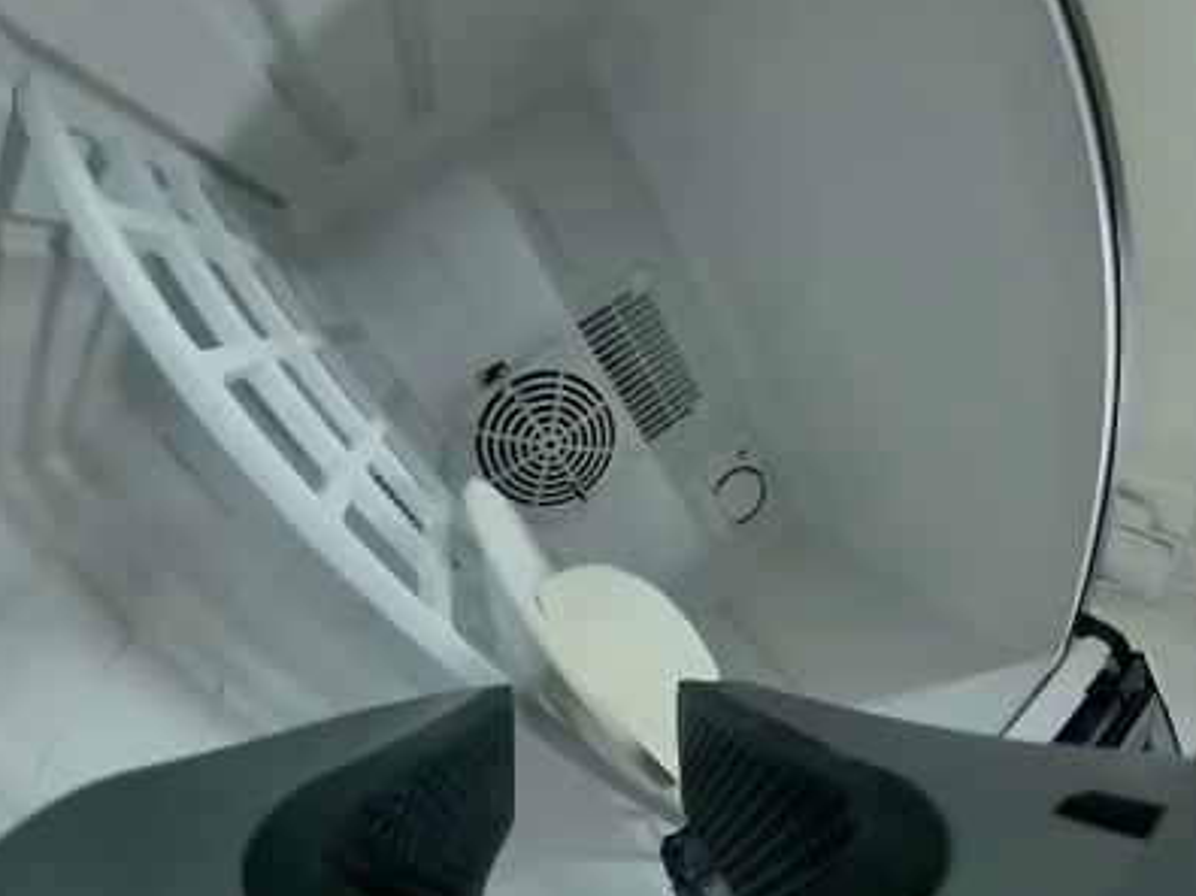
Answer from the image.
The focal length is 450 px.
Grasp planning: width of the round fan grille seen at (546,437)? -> 0.079 m.
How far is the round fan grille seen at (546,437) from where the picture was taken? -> 0.244 m.
